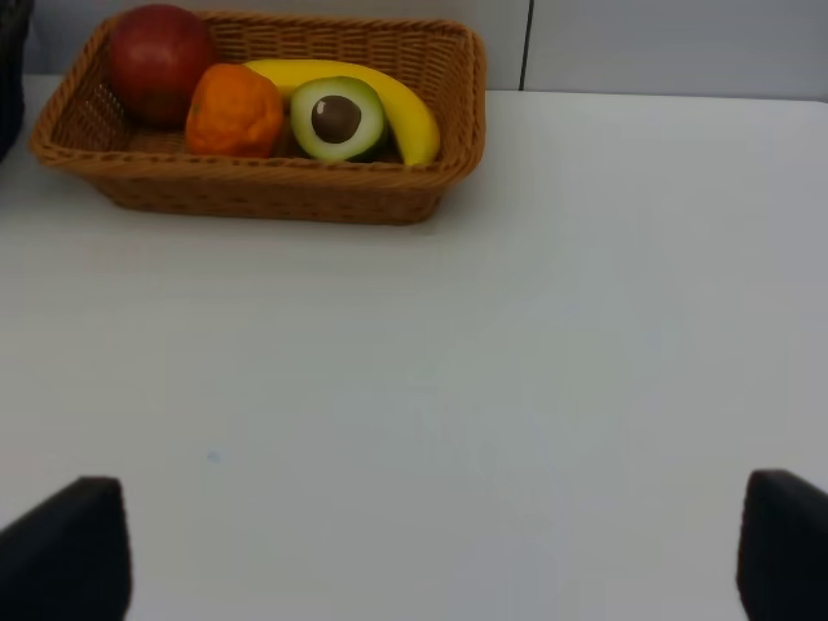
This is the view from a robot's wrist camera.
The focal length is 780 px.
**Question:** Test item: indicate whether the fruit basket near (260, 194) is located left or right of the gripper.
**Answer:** Left

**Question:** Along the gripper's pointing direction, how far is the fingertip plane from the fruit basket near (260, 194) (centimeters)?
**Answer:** 41.3 centimeters

